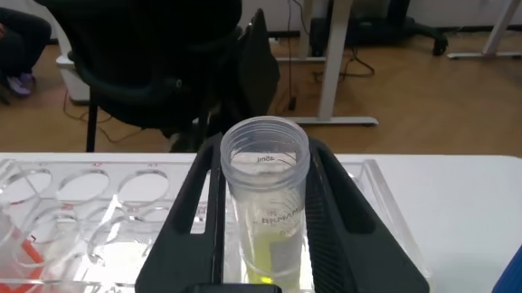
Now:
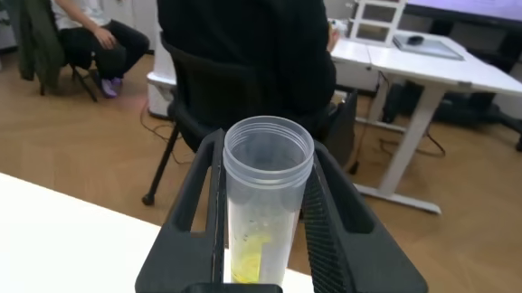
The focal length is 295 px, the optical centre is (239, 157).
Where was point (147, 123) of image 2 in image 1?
[73, 112]
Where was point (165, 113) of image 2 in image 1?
[88, 97]
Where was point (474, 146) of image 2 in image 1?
[398, 59]
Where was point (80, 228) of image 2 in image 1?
out of view
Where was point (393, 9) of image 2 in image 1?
out of view
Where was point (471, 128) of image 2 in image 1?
[394, 45]
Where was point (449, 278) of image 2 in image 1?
hidden
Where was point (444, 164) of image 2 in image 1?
[375, 81]
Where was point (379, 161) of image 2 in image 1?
[315, 93]
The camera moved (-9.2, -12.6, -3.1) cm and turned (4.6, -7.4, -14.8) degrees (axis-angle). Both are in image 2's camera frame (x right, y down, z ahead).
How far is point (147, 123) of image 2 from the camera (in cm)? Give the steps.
Same point in image 1: (73, 112)
Lens distortion: small
Without the rotation = (73, 112) rotated by (-4.6, 7.4, 14.8) degrees = (134, 104)
Parallax in y = 104 - 123 = -19 px
Pixels from centre = 104 - 157 = -53 px
Depth = (focal length * move down - pixels from centre * move ahead) / parallax = (295 * (-12.6) - (-53) * (-3.1)) / (-19) = (-3717 - 164.3) / (-19) = -3881.3 / (-19) = 204.3 cm
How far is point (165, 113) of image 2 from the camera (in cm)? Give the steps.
Same point in image 1: (88, 97)
Lens distortion: small
Without the rotation = (88, 97) rotated by (-4.6, 7.4, 14.8) degrees = (151, 94)
Parallax in y = 94 - 113 = -19 px
Pixels from centre = 94 - 157 = -63 px
Depth = (focal length * move down - pixels from centre * move ahead) / parallax = (295 * (-12.6) - (-63) * (-3.1)) / (-19) = (-3717 - 195.3) / (-19) = -3912.3 / (-19) = 205.9 cm
